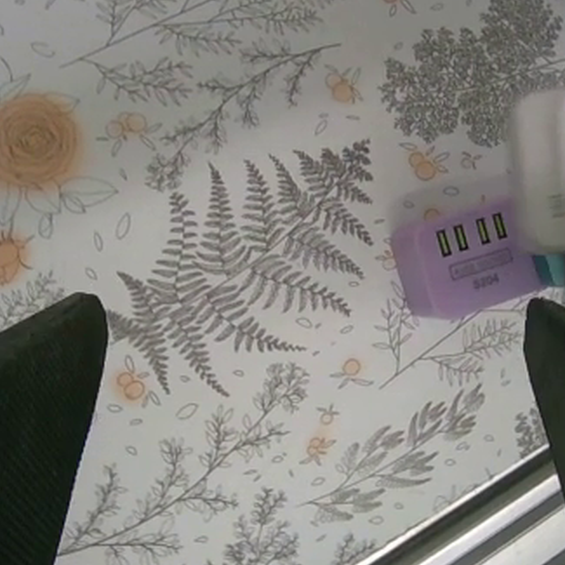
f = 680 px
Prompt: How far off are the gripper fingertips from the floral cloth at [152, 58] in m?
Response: It measures 0.221 m.

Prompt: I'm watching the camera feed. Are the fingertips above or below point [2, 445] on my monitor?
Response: In the frame, the fingertips are above point [2, 445].

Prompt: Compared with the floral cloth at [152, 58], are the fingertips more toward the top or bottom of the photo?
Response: The fingertips are nearer the bottom of the photo than the floral cloth at [152, 58].

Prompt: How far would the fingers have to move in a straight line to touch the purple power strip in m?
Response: I estimate 0.194 m.

